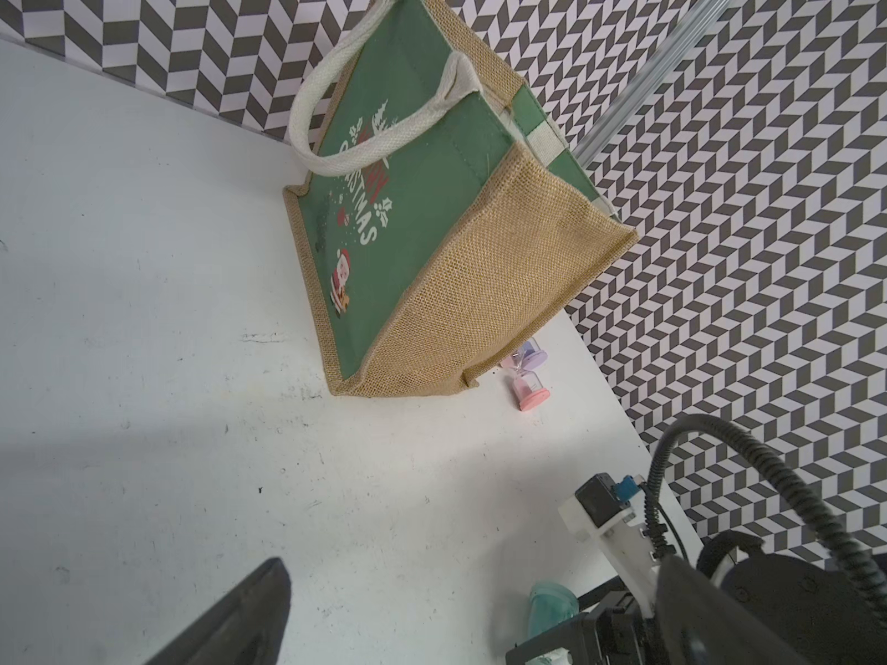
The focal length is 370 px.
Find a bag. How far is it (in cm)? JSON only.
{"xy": [452, 231], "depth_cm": 23.1}
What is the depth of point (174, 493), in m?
0.221
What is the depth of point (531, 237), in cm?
26.2
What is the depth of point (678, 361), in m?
0.669
